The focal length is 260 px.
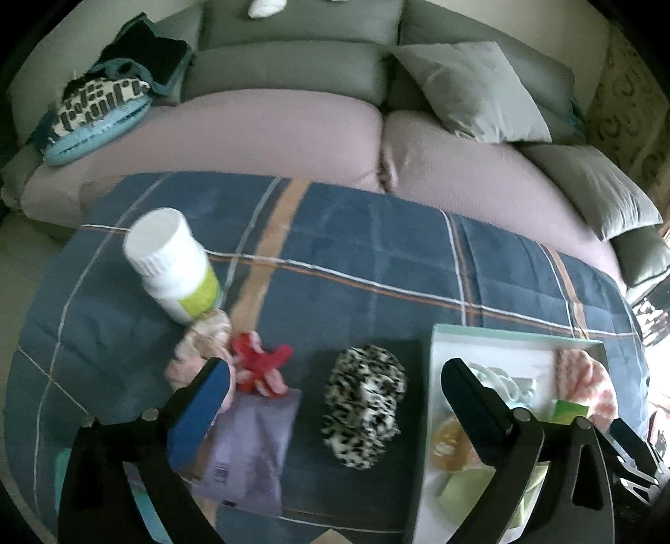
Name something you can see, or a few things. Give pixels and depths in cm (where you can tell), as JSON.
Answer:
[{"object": "blanket", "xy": [356, 251], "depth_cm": 26.2}, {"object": "leopard scrunchie", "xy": [363, 405], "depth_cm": 15.1}, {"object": "tray", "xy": [436, 335]}]

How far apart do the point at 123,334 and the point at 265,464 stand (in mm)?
179

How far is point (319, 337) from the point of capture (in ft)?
0.69

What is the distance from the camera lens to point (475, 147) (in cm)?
47.4

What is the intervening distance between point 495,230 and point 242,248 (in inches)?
13.59

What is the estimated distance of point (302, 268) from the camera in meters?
0.24

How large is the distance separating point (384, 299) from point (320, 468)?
0.16 meters

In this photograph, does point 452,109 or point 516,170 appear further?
point 452,109

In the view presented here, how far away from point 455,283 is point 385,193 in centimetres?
21.5

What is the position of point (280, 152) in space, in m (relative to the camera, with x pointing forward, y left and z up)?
(0.388, 0.090, 0.230)

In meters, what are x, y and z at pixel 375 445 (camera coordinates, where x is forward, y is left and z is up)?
(0.150, -0.029, -0.108)

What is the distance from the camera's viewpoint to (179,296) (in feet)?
0.54

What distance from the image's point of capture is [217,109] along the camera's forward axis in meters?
0.51

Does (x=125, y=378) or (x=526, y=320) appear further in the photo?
(x=526, y=320)

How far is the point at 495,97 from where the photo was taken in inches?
17.19

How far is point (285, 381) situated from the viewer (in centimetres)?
18.7

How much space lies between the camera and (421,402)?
18.7 cm

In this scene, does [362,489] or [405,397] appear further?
[405,397]
